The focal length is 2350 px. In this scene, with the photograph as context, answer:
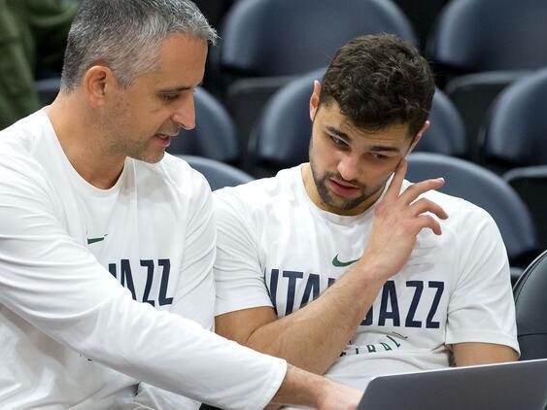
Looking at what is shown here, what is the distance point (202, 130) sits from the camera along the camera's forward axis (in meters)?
6.78

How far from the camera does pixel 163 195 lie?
14.8 ft

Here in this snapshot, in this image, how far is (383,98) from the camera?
453cm

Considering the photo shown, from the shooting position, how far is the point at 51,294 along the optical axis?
3.80 meters

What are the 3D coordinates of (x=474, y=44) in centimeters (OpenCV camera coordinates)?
(69, -55, 810)

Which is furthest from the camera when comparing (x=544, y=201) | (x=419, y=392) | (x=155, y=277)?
(x=544, y=201)

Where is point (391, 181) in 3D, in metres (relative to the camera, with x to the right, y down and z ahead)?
(0.24, -0.05, 4.81)

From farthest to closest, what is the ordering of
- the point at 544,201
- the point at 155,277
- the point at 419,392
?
the point at 544,201, the point at 155,277, the point at 419,392

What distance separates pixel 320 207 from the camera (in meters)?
4.80

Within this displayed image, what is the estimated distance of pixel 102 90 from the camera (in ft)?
13.7

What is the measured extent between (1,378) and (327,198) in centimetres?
103

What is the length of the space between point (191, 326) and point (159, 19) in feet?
1.97

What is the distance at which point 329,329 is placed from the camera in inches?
171

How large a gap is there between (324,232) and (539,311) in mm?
495

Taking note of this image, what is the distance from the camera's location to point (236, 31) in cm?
775

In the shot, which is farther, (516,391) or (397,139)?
(397,139)

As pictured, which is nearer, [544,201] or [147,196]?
[147,196]

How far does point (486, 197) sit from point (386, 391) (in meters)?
2.37

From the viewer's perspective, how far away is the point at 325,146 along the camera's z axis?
15.3 ft

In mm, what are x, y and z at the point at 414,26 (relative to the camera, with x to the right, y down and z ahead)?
(574, -727, 9575)

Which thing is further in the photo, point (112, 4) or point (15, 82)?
point (15, 82)

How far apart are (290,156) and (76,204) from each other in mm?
2346

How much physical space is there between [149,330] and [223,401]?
176 mm
